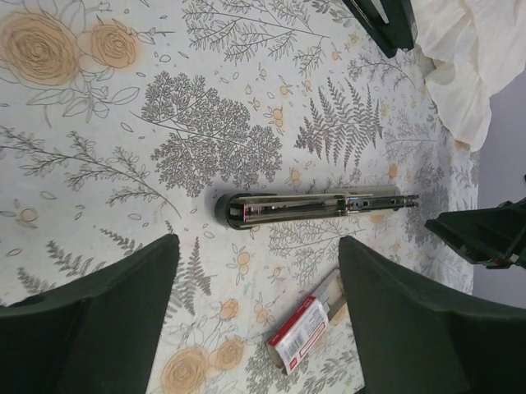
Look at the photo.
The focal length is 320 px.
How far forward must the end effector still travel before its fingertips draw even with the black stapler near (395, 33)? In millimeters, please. I'd say 304 millimeters.
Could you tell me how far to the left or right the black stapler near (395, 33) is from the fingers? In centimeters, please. Looks like 15.7 centimeters to the right.
